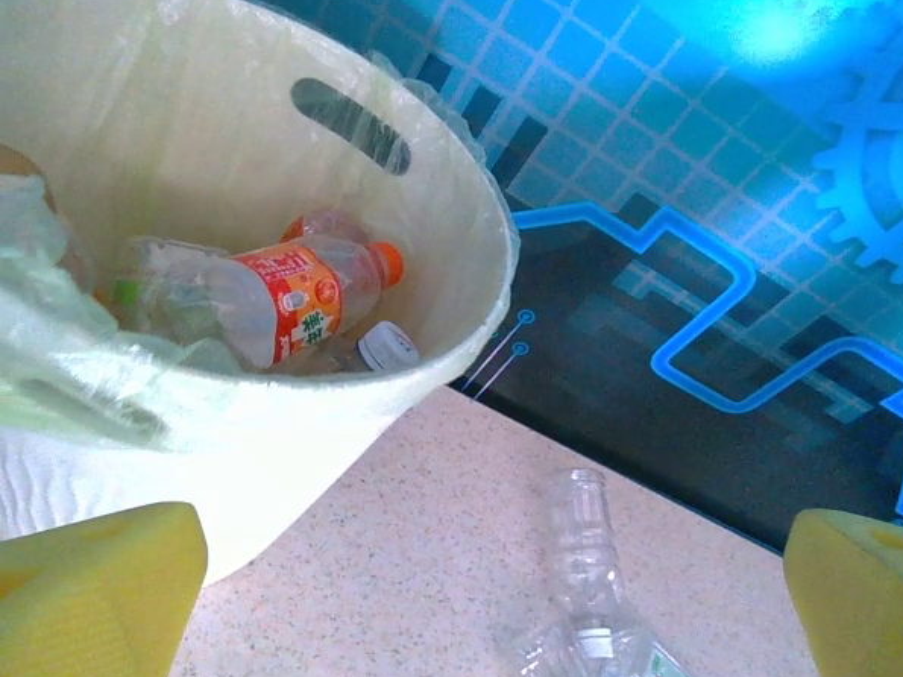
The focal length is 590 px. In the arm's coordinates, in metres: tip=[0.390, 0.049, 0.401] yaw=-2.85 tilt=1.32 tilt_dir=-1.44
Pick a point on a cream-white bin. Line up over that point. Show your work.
Cream-white bin: pixel (228, 457)
Spot straight below the gripper: below the picture
Gap right in the picture ≈ -0.034 m
Gap up in the picture ≈ 0.073 m
Picture right, in the arm's axes = (cos(yaw), sin(yaw)) = (cos(-2.85), sin(-2.85)) = (-0.958, -0.287)
Picture up, in the arm's axes = (-sin(yaw), cos(yaw)) = (0.287, -0.958)
Move = gap right × picture right + gap up × picture up = -0.034 × (-0.958, -0.287) + 0.073 × (0.287, -0.958) = (0.054, -0.060) m
Target = tip + move = (0.390, 0.049) + (0.054, -0.060) = (0.444, -0.011) m
Length of the move = √(0.054² + (-0.060)²) = 0.081 m
Lined up to begin with (within 0.02 m)? 0.081 ≥ 0.02, so no
